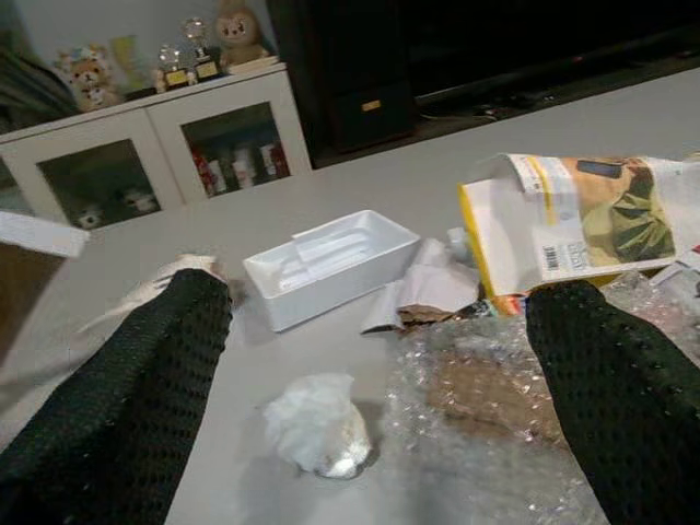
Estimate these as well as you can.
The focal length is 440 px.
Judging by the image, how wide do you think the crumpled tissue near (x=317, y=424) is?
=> 50mm.
